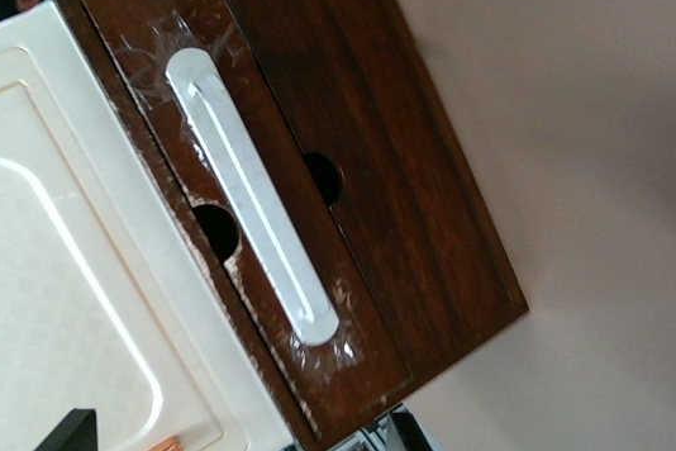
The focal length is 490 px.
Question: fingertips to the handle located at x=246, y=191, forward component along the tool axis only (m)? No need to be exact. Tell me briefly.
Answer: Around 0.16 m forward.

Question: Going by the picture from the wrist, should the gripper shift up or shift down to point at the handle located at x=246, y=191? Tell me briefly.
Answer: Should be up.

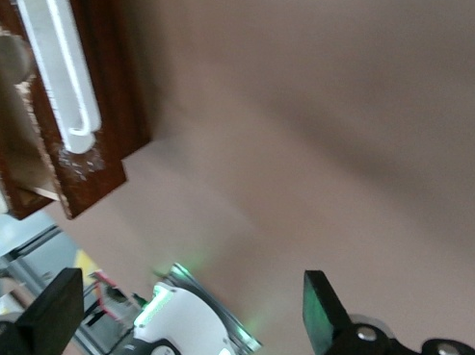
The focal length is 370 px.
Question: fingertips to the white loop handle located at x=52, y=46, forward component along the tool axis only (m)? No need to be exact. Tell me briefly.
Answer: Around 0.20 m forward.

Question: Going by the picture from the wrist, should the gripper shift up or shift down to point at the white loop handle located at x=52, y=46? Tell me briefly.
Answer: Should be up.

